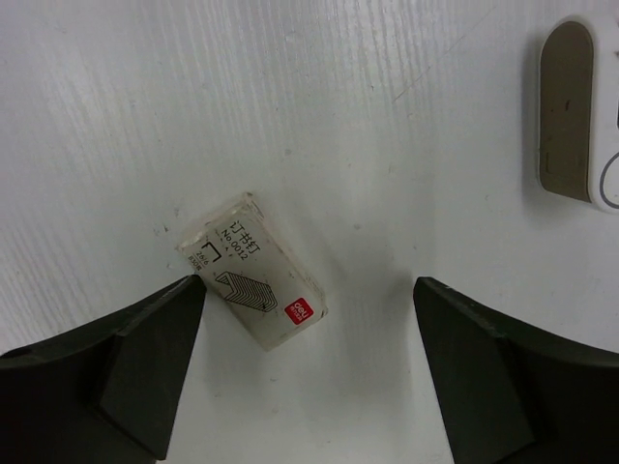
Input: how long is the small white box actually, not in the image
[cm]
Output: Around 5 cm.
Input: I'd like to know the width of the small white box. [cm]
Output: Around 3 cm.
